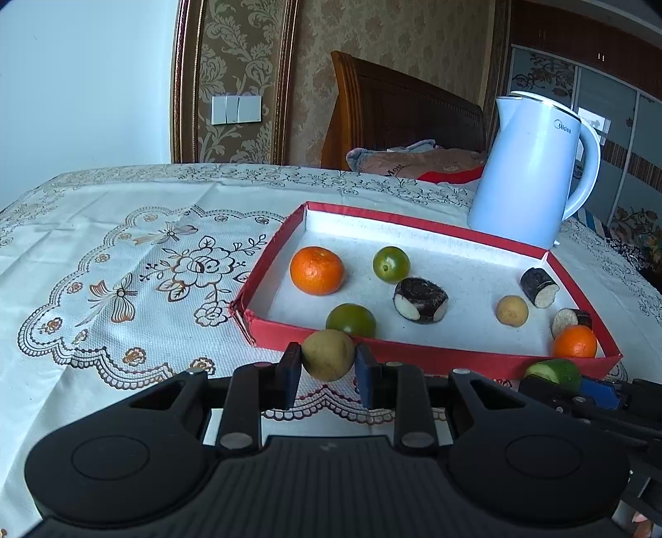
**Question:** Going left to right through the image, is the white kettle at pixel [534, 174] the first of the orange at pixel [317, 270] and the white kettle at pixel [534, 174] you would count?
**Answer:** no

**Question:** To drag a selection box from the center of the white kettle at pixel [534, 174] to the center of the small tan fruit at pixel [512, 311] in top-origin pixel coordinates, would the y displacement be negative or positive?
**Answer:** positive

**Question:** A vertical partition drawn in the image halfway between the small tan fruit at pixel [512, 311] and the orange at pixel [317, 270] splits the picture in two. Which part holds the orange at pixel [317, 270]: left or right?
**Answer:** left

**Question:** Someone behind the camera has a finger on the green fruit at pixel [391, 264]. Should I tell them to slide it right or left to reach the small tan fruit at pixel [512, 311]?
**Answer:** right

